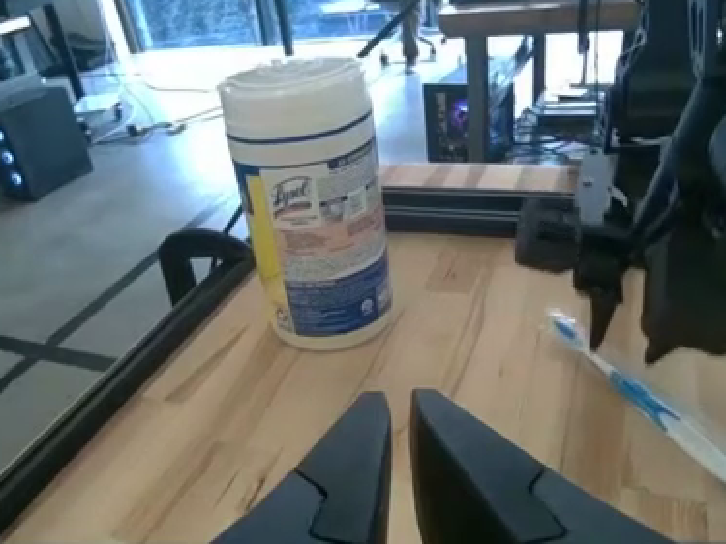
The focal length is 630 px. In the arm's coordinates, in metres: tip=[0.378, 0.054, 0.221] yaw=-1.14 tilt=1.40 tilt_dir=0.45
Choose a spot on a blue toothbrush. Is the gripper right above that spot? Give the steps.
Blue toothbrush: pixel (653, 405)
Going straight down, the gripper lands: below the image
Error right in the image: about 0.162 m
Error up in the image: about 0.231 m
Image right, in the arm's axes = (cos(yaw), sin(yaw)) = (cos(-1.14), sin(-1.14)) = (0.418, -0.909)
Image up, in the arm's axes = (-sin(yaw), cos(yaw)) = (0.909, 0.418)
Move = error right * image right + error up * image up = 0.162 * (0.418, -0.909) + 0.231 * (0.909, 0.418) = (0.278, -0.051) m
Target = tip + move = (0.378, 0.054) + (0.278, -0.051) = (0.656, 0.003) m
Distance to move = sqrt(0.278^2 + (-0.051)^2) = 0.283 m
Lined up (within 0.02 m)? 0.283 >= 0.02, so no
